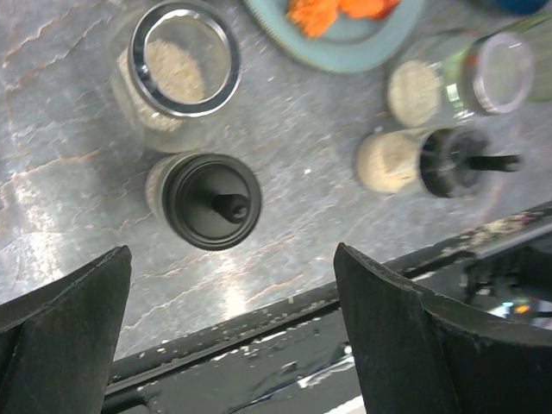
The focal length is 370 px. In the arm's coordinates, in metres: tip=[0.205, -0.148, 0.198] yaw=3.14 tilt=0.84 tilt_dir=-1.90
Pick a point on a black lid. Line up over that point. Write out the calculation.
Black lid: at (212, 196)
Spot straight below the gripper: (189, 228)
Gap right in the image ≈ 0.013 m
Gap up in the image ≈ 0.019 m
Image right, in the arm's axes = (cos(yaw), sin(yaw)) = (cos(3.14), sin(3.14)) = (-1.000, 0.002)
Image up, in the arm's axes = (-sin(yaw), cos(yaw)) = (-0.002, -1.000)
Move = gap right × image right + gap up × image up = 0.013 × (-1.000, 0.002) + 0.019 × (-0.002, -1.000) = (-0.013, -0.019) m
Target = tip + move = (0.205, -0.148) + (-0.013, -0.019) = (0.192, -0.167) m
Length of the move = √((-0.013)² + (-0.019)²) = 0.023 m
Lined up before moving (within 0.02 m)? 0.023 ≥ 0.02, so no
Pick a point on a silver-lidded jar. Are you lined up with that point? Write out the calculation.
Silver-lidded jar: at (174, 49)
Spot straight below the gripper: (189, 228)
Gap right in the image ≈ 0.011 m (as if seen from straight overhead; perspective puts the point's pixel left of the landing spot)
Gap up in the image ≈ 0.136 m
Image right, in the arm's axes = (cos(yaw), sin(yaw)) = (cos(3.14), sin(3.14)) = (-1.000, 0.002)
Image up, in the arm's axes = (-sin(yaw), cos(yaw)) = (-0.002, -1.000)
Move = gap right × image right + gap up × image up = 0.011 × (-1.000, 0.002) + 0.136 × (-0.002, -1.000) = (-0.011, -0.136) m
Target = tip + move = (0.205, -0.148) + (-0.011, -0.136) = (0.194, -0.284) m
Length of the move = √((-0.011)² + (-0.136)²) = 0.136 m
Lined up (within 0.02 m)? 0.136 ≥ 0.02, so no
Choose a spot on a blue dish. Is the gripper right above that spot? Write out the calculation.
Blue dish: at (357, 43)
Spot straight below the gripper: (189, 228)
Gap right in the image ≈ 0.191 m
Gap up in the image ≈ 0.161 m
Image right, in the arm's axes = (cos(yaw), sin(yaw)) = (cos(3.14), sin(3.14)) = (-1.000, 0.002)
Image up, in the arm's axes = (-sin(yaw), cos(yaw)) = (-0.002, -1.000)
Move = gap right × image right + gap up × image up = 0.191 × (-1.000, 0.002) + 0.161 × (-0.002, -1.000) = (-0.191, -0.161) m
Target = tip + move = (0.205, -0.148) + (-0.191, -0.161) = (0.014, -0.309) m
Length of the move = √((-0.191)² + (-0.161)²) = 0.250 m
Lined up (within 0.02 m)? 0.250 ≥ 0.02, so no
